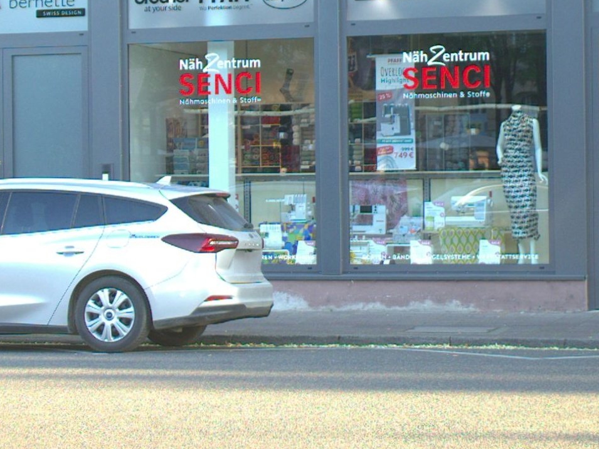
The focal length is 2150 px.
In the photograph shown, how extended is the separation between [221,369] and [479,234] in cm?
681

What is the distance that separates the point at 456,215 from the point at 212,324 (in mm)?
5517

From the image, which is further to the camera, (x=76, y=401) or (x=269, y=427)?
(x=76, y=401)

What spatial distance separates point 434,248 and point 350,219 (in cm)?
92

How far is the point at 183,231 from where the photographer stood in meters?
17.8

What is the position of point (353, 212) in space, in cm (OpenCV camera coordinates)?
(55, -12, 2184)

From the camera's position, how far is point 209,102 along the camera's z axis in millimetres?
25455

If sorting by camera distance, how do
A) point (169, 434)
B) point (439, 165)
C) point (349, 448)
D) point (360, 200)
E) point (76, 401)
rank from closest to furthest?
1. point (349, 448)
2. point (169, 434)
3. point (76, 401)
4. point (360, 200)
5. point (439, 165)

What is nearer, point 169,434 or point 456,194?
point 169,434

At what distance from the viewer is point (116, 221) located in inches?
702

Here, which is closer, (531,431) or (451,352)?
(531,431)

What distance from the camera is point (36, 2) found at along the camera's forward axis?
2299cm

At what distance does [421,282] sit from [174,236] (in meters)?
4.37

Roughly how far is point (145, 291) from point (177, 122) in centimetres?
679

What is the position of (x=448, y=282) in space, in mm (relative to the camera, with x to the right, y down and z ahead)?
(1489, 575, 21487)

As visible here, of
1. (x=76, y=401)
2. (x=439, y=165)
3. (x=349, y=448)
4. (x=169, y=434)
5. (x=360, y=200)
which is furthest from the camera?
(x=439, y=165)

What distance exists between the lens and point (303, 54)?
25.5 metres

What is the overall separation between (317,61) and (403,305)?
477 cm

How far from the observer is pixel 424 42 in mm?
24971

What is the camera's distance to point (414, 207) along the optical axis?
23.0 m

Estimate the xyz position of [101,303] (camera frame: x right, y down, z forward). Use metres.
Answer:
(-1.65, 0.66, 17.90)

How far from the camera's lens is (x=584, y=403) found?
1308 centimetres

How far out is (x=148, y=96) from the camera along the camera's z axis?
75.7ft
